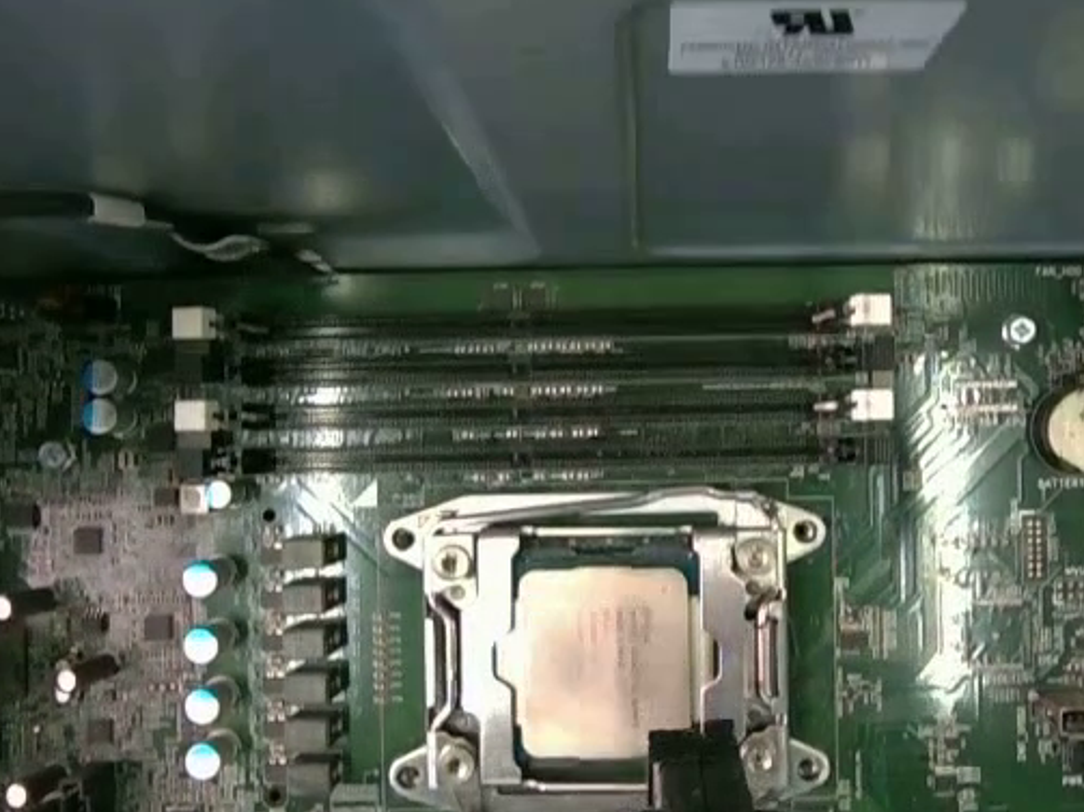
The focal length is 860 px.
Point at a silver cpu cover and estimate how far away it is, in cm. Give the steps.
Pixel: (602, 647)
Edge pixels: (427, 657), (785, 651)
Size in pixels = √((785 - 427)² + (657 - 651)²) = 358 px
Actual size ≈ 8.2 cm
Depth = focal length · actual size / size in pixels = 860 · 8.2 / 358 = 19.7 cm
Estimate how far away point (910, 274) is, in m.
0.203
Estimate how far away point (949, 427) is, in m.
0.202
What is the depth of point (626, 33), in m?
0.090
